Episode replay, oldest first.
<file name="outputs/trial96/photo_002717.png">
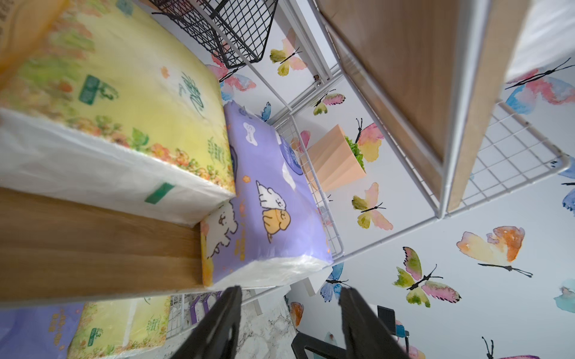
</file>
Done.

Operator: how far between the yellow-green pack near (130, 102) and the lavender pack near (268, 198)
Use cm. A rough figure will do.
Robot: 8
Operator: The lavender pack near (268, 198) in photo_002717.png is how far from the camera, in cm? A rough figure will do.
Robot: 13
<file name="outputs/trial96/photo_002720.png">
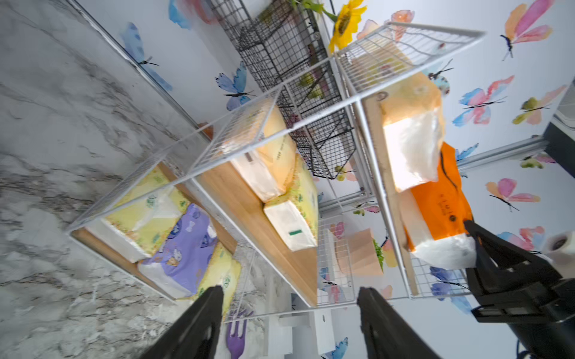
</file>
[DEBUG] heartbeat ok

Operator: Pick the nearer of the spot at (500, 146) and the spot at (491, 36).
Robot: spot at (491, 36)
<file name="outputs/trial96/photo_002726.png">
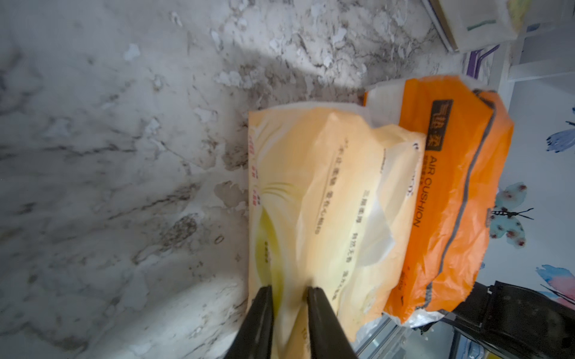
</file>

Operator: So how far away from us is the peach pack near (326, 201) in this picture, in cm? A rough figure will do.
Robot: 7
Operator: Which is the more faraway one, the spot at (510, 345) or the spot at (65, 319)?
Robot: spot at (510, 345)
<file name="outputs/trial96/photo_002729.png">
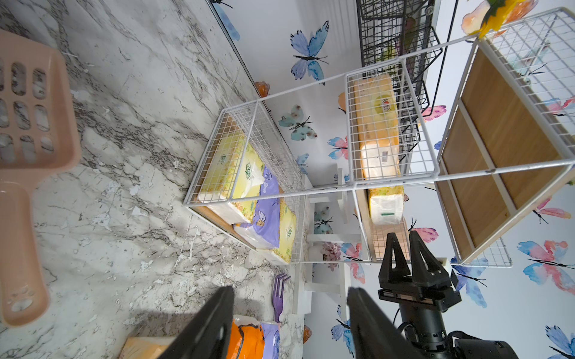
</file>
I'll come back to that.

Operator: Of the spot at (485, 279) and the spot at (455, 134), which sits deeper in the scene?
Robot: spot at (485, 279)
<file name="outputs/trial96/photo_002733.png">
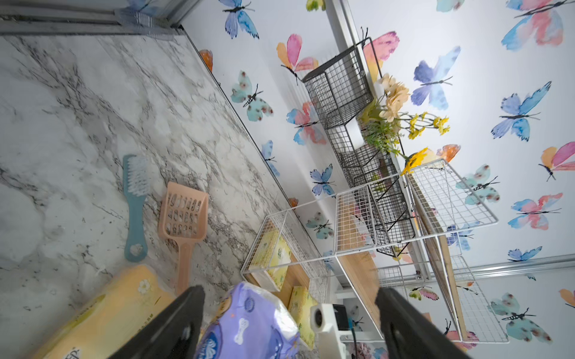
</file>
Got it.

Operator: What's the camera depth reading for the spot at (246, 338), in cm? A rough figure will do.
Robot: 21
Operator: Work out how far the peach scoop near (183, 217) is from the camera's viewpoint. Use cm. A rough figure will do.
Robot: 39
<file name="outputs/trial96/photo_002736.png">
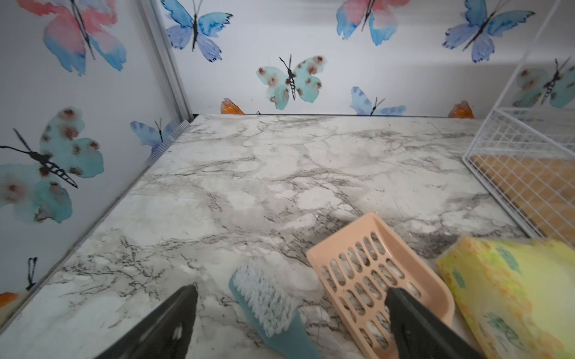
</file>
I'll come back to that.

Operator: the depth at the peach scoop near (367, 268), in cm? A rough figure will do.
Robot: 19
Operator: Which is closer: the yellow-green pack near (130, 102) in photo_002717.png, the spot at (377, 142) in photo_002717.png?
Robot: yellow-green pack near (130, 102) in photo_002717.png
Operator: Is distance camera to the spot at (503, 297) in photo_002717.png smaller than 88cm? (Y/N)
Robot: Y.
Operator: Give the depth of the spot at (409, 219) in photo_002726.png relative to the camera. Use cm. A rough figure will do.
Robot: 11
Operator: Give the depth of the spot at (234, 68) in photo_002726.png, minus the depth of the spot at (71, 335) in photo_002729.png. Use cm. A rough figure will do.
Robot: -8
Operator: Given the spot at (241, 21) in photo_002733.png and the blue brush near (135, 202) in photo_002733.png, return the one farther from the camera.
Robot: spot at (241, 21) in photo_002733.png
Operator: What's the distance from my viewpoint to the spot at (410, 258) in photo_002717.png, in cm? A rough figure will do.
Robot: 52
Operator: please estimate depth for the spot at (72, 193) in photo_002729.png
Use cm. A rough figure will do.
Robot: 18
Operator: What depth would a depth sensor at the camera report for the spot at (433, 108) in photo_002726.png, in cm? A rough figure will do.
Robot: 11
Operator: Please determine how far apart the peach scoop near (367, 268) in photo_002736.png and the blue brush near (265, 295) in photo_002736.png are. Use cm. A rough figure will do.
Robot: 10
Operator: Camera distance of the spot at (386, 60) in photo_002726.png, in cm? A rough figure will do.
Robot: 17
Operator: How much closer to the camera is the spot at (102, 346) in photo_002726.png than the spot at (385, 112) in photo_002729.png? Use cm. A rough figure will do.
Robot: 17
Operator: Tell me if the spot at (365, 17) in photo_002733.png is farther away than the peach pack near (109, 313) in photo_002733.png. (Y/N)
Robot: Y.
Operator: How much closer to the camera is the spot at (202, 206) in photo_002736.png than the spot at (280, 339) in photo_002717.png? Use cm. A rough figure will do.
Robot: 25
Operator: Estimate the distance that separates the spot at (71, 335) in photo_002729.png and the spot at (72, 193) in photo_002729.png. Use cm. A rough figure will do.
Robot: 12
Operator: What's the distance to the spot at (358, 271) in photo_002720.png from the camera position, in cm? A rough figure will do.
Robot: 61
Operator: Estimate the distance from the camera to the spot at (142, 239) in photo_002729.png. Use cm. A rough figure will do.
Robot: 24
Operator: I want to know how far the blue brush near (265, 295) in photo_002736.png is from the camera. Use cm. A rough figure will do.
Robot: 17
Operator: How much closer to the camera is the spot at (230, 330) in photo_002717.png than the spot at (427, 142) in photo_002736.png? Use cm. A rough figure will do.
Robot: 29
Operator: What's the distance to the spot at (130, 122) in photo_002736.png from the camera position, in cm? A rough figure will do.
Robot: 38
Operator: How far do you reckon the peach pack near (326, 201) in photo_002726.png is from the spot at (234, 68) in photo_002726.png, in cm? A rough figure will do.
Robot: 7
